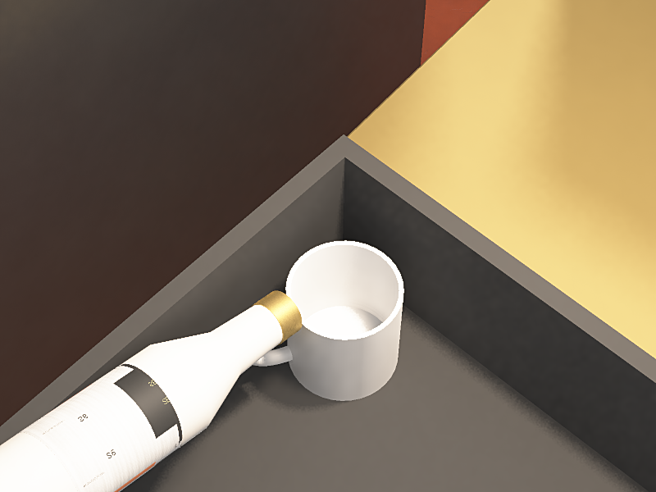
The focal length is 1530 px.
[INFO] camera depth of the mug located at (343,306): 41.7 inches
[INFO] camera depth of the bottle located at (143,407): 34.0 inches
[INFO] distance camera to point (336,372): 39.0 inches
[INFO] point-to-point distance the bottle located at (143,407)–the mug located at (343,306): 9.2 inches
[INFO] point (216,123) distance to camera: 52.7 inches
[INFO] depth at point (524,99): 46.3 inches
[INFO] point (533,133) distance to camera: 45.6 inches
